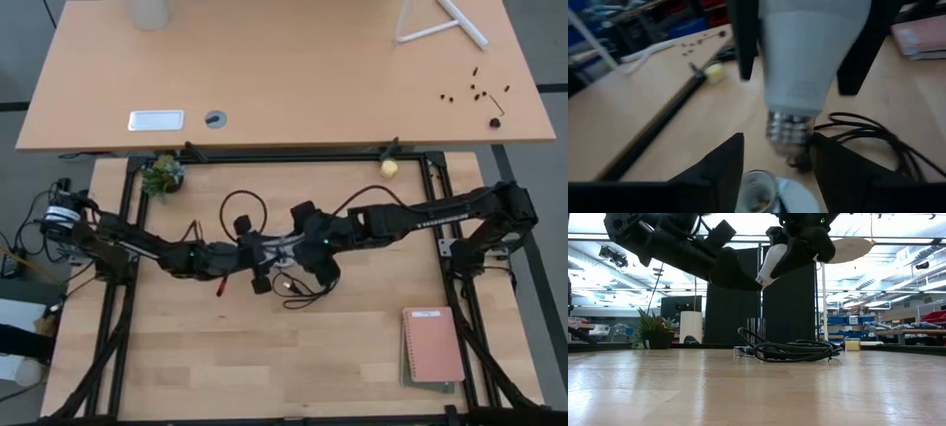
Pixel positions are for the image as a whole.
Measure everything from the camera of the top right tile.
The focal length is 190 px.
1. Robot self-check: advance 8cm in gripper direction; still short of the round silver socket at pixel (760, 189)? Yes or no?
no
